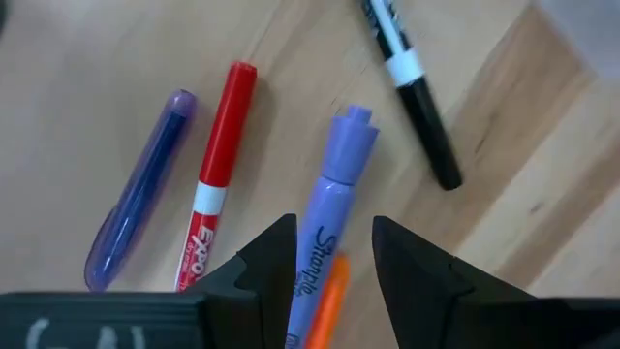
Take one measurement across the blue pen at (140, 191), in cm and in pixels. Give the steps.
Actual size: about 1.2 cm
Endpoints: (126, 184), (155, 199)
Size in pixels = sqrt((155 - 126)^2 + (199 - 184)^2) = 33 px
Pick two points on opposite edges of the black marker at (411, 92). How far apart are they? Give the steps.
Actual size: about 1.1 cm
Endpoints: (399, 98), (428, 86)
Size in pixels = sqrt((428 - 399)^2 + (98 - 86)^2) = 31 px
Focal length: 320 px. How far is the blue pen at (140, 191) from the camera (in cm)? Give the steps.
Depth = focal length * actual size / size in pixels = 320 * 1.2 / 33 = 11.6 cm
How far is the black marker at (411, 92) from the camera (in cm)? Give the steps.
Depth = focal length * actual size / size in pixels = 320 * 1.1 / 31 = 11.4 cm
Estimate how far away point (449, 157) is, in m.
0.125
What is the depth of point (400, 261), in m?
0.082
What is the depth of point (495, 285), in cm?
6.2
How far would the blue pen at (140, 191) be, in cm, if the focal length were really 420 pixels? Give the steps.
Depth = focal length * actual size / size in pixels = 420 * 1.2 / 33 = 15.3 cm
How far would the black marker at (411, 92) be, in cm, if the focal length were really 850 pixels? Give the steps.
Depth = focal length * actual size / size in pixels = 850 * 1.1 / 31 = 30.2 cm
